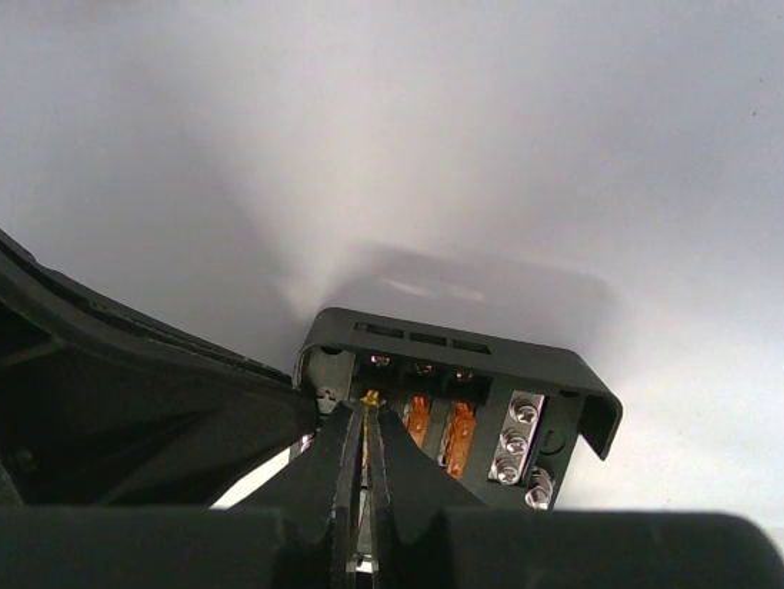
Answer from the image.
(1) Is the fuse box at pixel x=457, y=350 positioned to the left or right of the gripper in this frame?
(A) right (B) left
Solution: A
